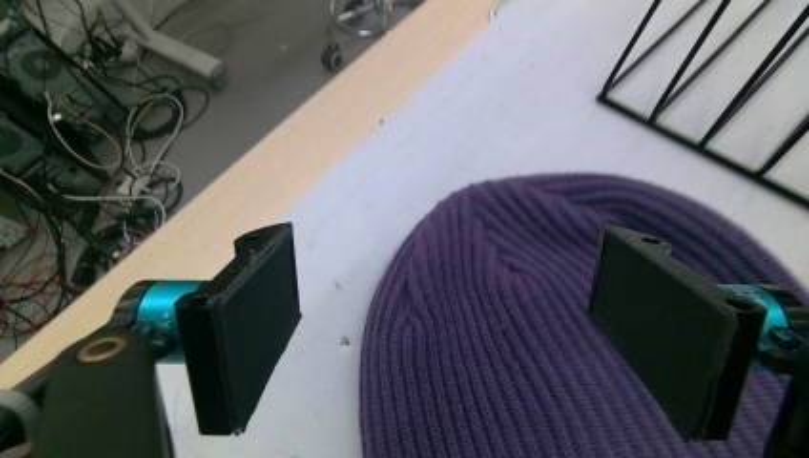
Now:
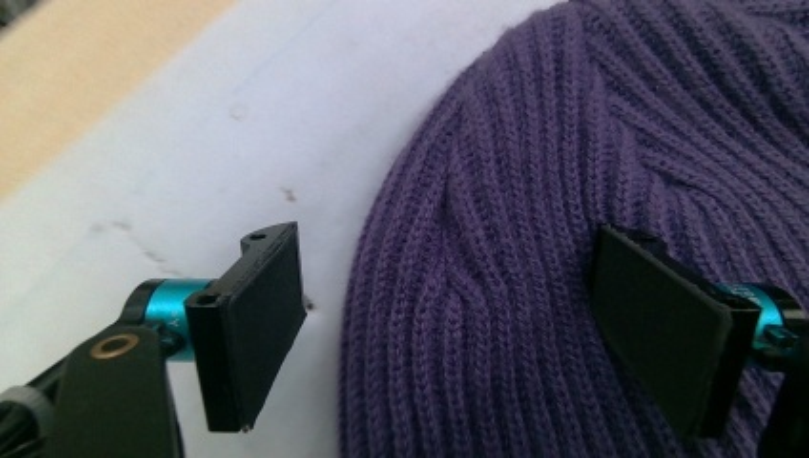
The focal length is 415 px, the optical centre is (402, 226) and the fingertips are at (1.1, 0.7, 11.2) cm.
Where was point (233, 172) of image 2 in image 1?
[309, 275]
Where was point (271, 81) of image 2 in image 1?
[329, 227]
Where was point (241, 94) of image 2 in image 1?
[313, 234]
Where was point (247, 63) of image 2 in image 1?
[316, 218]
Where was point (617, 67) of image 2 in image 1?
[489, 217]
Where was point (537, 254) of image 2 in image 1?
[448, 306]
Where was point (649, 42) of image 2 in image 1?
[502, 205]
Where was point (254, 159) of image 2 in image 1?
[320, 267]
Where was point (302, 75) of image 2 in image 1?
[344, 223]
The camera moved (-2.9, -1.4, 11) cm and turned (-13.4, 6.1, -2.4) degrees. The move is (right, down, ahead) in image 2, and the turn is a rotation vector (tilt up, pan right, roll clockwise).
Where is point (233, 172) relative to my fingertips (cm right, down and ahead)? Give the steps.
In image 1: (309, 275)
Lens distortion: small
Corrected for the turn = (309, 275) rotated by (13.4, -6.1, 2.4) degrees = (261, 172)
Parallax in x = 261 - 233 = 28 px
Pixels from centre = 261 - 402 = -141 px
Depth = (focal length * move right - pixels from centre * move ahead) / parallax = (415 * (-2.9) - (-141) * 11) / 28 = (-1203.5 - (-1551)) / 28 = 347.5 / 28 = 12.4 cm
Right of the camera = (x - centre x) * depth / focal length = (233 - 402) * 12.4 / 415 = -5.0 cm
Down from the camera = (y - centre y) * depth / focal length = (172 - 226) * 12.4 / 415 = -1.6 cm
Offset = (right, down, depth) - fingertips = (-5.0, -1.6, 12.4) - (1.1, 0.7, 11.2) = (-6.1, -2.3, 1.2) cm
Is that point where the fingertips would close? no
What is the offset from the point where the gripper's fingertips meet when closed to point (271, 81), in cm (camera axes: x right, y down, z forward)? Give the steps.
In image 1: (329, 227)
Lens distortion: small
Corrected for the turn = (329, 227) rotated by (13.4, -6.1, 2.4) degrees = (282, 123)
Parallax in y = 123 - 81 = 42 px
Pixels from centre = 123 - 226 = -103 px
Depth = (focal length * move down - pixels from centre * move ahead) / parallax = (415 * (-1.4) - (-103) * 11) / 42 = (-581 - (-1133)) / 42 = 552 / 42 = 13.1 cm
Right of the camera = (x - centre x) * depth / focal length = (271 - 402) * 13.1 / 415 = -4.1 cm
Down from the camera = (y - centre y) * depth / focal length = (81 - 226) * 13.1 / 415 = -4.6 cm
Offset = (right, down, depth) - fingertips = (-4.1, -4.6, 13.1) - (1.1, 0.7, 11.2) = (-5.2, -5.3, 1.9) cm
Is that point where the fingertips would close? no
